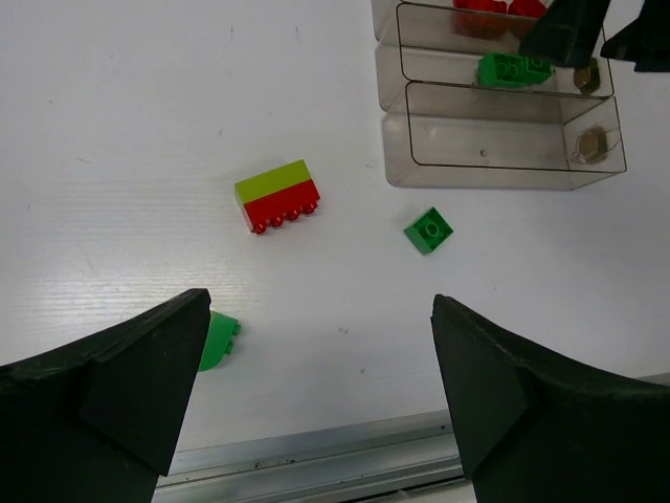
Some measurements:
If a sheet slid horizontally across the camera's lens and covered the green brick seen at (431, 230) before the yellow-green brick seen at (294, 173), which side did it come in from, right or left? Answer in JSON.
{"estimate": "right"}
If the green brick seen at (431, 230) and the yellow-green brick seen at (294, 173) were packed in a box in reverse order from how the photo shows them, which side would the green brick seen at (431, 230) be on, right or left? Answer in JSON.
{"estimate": "left"}
